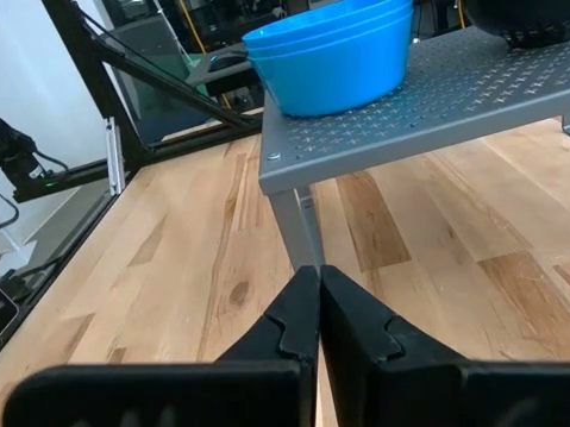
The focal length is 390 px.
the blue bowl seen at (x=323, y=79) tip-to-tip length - 9.3cm
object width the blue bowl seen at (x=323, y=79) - 4.3cm
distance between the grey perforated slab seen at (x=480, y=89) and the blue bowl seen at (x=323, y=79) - 9.4cm
